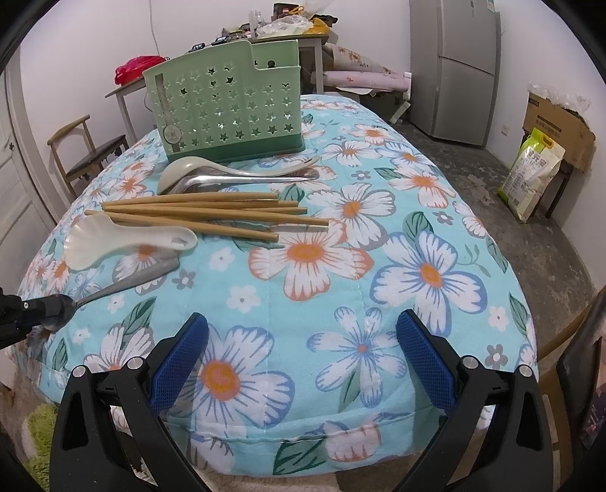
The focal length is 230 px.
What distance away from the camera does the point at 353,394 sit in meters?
0.084

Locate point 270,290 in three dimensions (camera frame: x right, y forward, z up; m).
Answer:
(-0.016, 0.126, -0.022)

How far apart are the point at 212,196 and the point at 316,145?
15.5 centimetres

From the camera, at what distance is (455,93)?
3.964 feet

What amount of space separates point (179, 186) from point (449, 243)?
0.745ft

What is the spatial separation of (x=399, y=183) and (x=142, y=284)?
0.222m

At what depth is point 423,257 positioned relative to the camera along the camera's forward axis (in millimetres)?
132

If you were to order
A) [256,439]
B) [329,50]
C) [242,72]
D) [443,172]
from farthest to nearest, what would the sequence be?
[329,50]
[443,172]
[242,72]
[256,439]

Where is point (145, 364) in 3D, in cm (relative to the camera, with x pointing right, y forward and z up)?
(-5.5, 6.2, -4.1)

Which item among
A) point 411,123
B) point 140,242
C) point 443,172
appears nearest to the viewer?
point 140,242

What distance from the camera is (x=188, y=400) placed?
3.26 inches

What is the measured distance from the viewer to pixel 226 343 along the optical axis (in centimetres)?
10.5

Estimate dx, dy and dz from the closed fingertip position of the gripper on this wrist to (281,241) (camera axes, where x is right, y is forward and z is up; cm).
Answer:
(-1.4, 2.3, 4.2)

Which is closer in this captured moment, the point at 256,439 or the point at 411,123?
the point at 256,439

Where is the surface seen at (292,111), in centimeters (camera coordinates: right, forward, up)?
(-0.9, 22.4, 15.3)

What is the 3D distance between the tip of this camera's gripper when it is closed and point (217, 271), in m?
0.058

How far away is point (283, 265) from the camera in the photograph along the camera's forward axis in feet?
0.453

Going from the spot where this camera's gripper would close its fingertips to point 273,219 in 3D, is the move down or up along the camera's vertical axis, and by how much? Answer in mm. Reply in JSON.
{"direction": "up", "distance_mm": 58}

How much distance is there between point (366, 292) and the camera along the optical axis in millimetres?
120

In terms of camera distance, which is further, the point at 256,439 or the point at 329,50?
the point at 329,50

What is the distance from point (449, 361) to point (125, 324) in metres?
0.171

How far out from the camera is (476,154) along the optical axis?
1416 millimetres

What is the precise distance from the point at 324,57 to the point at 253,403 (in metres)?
2.165

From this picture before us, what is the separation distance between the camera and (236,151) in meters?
0.245

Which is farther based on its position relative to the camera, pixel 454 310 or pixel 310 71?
pixel 310 71

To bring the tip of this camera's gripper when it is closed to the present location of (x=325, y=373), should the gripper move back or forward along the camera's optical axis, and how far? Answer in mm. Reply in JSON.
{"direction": "back", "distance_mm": 37}

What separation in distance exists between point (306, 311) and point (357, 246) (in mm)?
54
